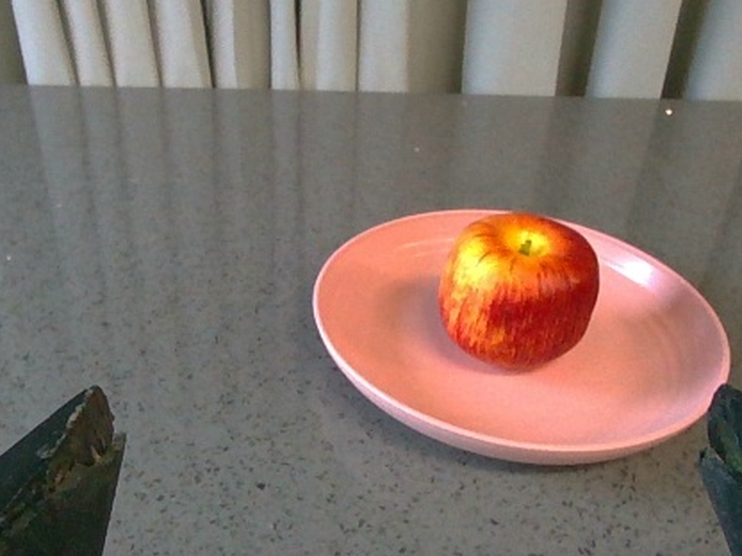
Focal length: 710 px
- Measure the width of the apple at 519,291 from the image.
- about 7 centimeters
- How far is the apple at 519,291 from where the picture was taken?
- about 30 centimeters
- distance the apple at 519,291 and the plate at 370,319
- about 9 centimeters
